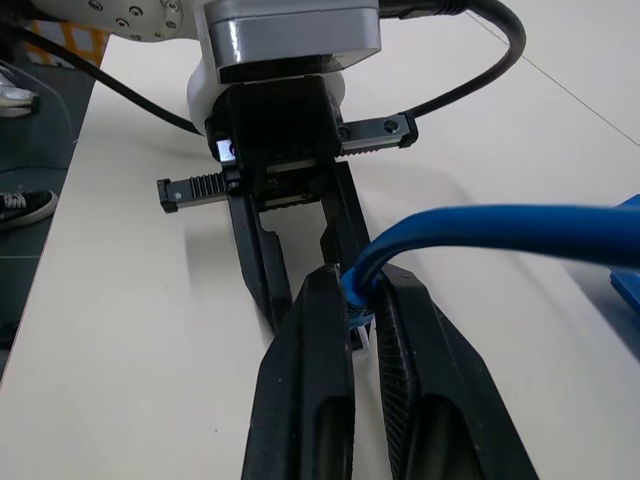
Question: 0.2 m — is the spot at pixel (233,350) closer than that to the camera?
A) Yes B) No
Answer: A) Yes

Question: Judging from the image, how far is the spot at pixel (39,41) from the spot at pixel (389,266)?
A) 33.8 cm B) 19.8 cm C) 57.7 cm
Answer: B) 19.8 cm

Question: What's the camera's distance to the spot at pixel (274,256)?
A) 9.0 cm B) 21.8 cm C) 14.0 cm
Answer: C) 14.0 cm

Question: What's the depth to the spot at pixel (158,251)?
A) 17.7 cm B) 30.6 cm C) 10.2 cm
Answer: A) 17.7 cm

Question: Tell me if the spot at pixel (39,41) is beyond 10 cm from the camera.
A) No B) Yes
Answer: B) Yes

